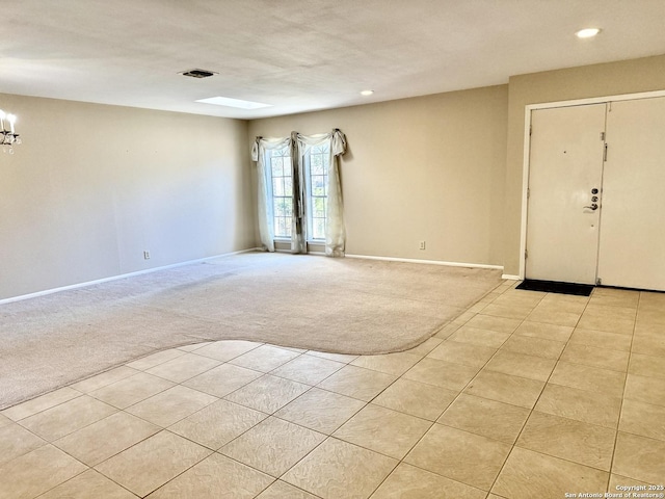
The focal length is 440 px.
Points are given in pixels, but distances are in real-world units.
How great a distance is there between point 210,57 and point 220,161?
4045 millimetres

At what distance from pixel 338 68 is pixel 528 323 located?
10.2 feet

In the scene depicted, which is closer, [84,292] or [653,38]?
[653,38]

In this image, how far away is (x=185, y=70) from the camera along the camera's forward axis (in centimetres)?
442

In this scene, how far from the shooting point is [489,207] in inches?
240

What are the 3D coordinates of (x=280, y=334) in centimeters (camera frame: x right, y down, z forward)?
(-47, 75, 389)

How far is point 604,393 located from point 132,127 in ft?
21.5

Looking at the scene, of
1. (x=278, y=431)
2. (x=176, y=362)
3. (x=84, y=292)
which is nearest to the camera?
(x=278, y=431)

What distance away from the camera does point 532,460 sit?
6.75ft

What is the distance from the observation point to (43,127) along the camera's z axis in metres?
5.47

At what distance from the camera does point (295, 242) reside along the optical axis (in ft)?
26.4

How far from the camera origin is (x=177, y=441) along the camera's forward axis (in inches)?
91.6

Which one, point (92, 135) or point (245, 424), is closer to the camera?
point (245, 424)

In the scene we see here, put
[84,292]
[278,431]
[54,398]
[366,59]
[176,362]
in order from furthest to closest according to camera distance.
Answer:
[84,292], [366,59], [176,362], [54,398], [278,431]

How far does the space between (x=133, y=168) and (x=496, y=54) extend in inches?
202

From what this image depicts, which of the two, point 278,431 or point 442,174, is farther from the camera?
point 442,174

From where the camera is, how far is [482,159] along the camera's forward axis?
607 cm

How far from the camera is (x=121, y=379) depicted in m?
3.10

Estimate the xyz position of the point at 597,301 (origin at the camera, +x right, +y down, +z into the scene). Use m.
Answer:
(2.73, 0.54, 4.50)

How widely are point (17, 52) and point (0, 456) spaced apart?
3095 mm

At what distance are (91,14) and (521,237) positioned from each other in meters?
4.85

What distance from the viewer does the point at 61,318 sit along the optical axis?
14.9 feet

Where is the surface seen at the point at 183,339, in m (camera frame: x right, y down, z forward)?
(-1.31, 0.79, 3.85)
